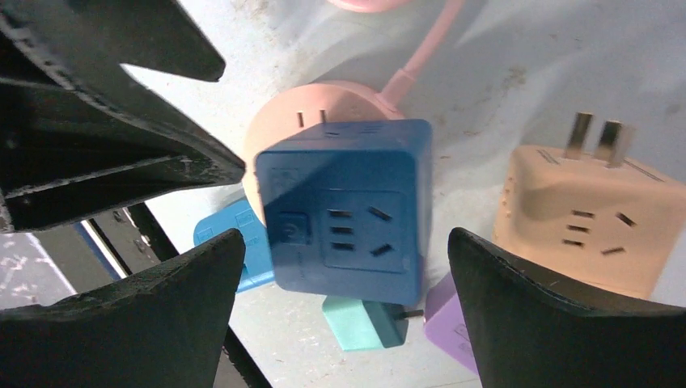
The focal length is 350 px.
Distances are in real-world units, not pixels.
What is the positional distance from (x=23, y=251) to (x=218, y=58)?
0.319 m

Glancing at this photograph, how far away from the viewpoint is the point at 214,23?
20.8 cm

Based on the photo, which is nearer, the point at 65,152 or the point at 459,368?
the point at 65,152

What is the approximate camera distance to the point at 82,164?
4.20 inches

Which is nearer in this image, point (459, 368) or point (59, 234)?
point (459, 368)

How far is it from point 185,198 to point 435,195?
0.181 m

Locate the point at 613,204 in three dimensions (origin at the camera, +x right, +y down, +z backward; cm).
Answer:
(10.1, 0.4, -12.9)

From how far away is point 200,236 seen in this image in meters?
0.243

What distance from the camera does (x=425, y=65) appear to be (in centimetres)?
18.3

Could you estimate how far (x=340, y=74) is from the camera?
0.646ft

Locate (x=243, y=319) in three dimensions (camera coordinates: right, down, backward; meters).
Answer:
(-0.085, 0.103, -0.286)

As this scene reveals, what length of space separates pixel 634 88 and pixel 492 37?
0.069 metres

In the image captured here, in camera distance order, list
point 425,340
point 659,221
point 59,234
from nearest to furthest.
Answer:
1. point 659,221
2. point 425,340
3. point 59,234

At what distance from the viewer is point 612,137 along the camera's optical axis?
152 mm

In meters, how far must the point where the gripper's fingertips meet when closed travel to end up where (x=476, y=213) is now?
0.093

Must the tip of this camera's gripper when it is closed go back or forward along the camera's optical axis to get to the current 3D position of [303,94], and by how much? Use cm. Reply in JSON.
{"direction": "forward", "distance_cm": 2.8}

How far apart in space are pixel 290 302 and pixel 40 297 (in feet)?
0.935

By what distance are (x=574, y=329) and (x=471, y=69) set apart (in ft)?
0.475

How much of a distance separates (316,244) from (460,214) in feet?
0.357

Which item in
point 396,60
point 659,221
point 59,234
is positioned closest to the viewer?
point 659,221

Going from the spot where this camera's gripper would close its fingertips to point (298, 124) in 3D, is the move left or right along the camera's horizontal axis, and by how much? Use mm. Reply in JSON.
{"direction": "left", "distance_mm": 24}

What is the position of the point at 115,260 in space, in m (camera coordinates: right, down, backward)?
(-0.202, 0.058, -0.303)

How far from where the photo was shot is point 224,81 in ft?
0.716

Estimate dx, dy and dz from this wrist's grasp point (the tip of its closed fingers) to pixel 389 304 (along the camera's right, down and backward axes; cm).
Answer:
(2.8, 5.1, -7.0)

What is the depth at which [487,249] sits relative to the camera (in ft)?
0.370

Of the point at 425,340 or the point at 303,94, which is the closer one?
the point at 303,94

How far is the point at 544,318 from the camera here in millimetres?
76
